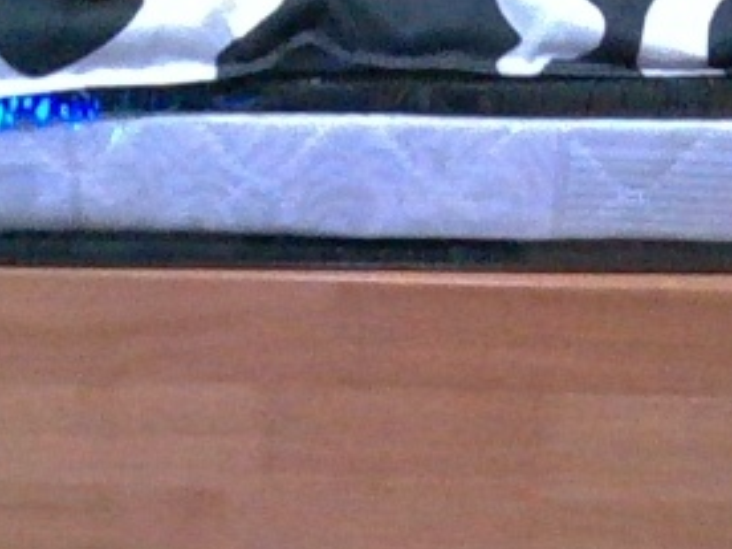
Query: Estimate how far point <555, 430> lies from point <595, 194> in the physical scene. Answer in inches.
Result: 4.1 in
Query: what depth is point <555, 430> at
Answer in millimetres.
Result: 457 mm
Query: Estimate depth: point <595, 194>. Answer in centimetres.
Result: 43.0 cm
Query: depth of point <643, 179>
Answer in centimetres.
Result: 42.6 cm
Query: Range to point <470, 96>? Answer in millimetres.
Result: 424 mm
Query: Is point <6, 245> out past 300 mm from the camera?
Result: yes
